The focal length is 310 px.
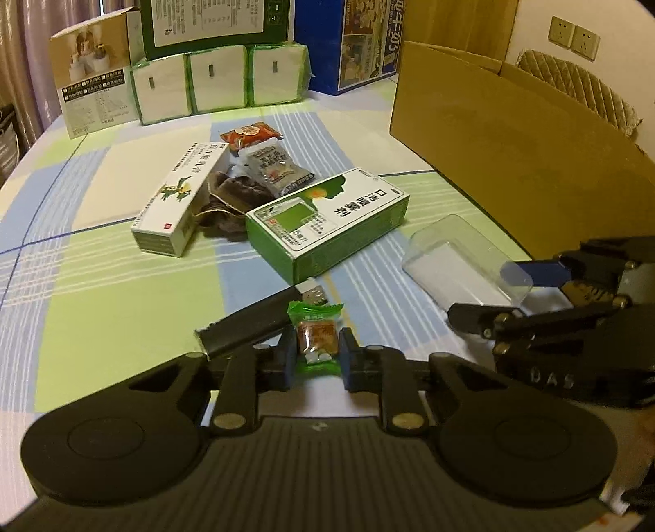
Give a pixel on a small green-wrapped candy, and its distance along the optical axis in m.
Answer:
[317,341], 0.146 m

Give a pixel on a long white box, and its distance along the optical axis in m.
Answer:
[182,202], 0.212 m

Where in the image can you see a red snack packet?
[249,135]

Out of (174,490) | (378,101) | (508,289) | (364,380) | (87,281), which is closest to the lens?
(174,490)

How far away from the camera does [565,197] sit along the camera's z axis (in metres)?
0.181

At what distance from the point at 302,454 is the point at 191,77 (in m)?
0.439

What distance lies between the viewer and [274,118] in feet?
1.239

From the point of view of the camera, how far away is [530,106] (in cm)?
17.8

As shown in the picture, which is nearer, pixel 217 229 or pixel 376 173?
pixel 217 229

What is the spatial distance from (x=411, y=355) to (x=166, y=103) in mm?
424

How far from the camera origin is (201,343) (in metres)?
0.156

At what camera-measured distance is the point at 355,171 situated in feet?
0.811

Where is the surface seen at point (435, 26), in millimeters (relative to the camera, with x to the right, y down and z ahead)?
(300, -600, 576)

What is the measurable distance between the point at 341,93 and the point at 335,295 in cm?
40.1

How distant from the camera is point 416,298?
0.650ft

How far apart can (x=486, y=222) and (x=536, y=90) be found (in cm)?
26.5

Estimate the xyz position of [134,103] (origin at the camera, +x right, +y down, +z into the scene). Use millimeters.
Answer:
(-278, -233, 353)

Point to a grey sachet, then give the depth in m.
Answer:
(276, 170), 0.252 m

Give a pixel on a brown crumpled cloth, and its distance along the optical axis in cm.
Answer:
(231, 202), 20.1 cm

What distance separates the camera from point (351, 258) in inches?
8.64

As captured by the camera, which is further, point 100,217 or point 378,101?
point 378,101

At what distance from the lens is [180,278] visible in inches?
7.74
